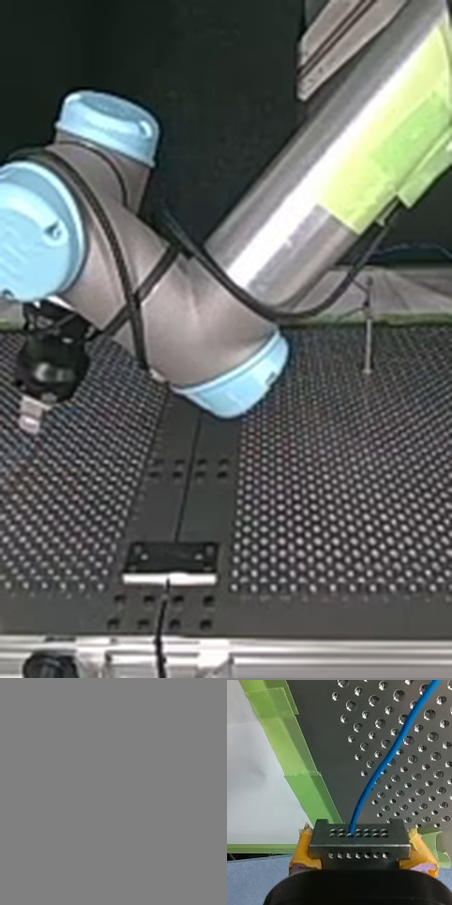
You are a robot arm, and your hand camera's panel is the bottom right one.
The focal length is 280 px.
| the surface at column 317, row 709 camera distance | 250 millimeters. |
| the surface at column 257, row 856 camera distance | 487 millimeters. |
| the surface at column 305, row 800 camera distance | 341 millimeters. |
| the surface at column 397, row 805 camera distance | 303 millimeters. |
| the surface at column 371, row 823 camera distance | 335 millimeters. |
